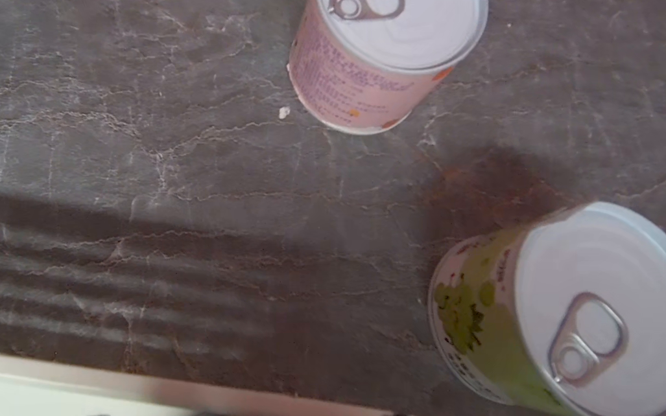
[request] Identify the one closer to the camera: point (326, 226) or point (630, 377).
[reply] point (630, 377)
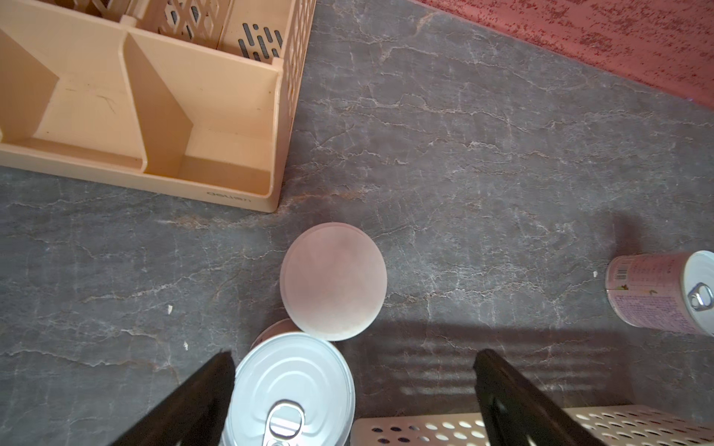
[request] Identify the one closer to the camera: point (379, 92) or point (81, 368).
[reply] point (81, 368)
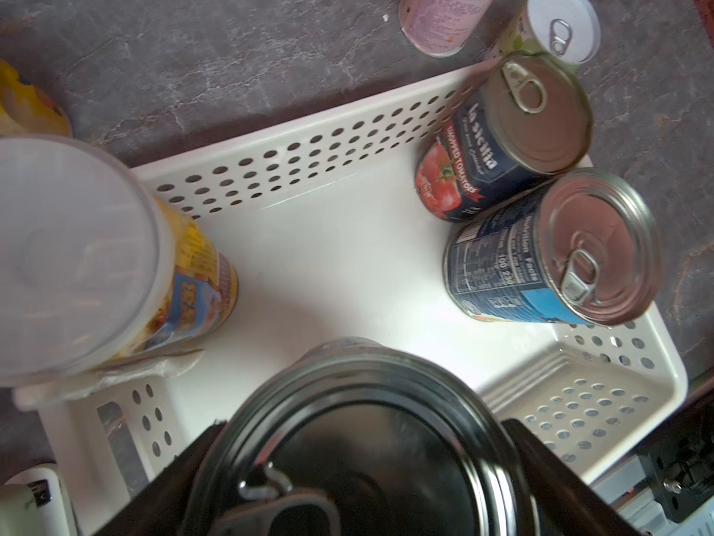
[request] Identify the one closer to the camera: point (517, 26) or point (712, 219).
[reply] point (517, 26)
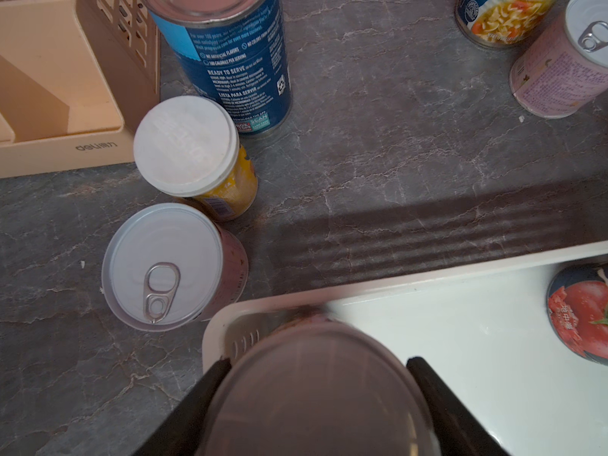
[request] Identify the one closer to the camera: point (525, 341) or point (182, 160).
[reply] point (182, 160)
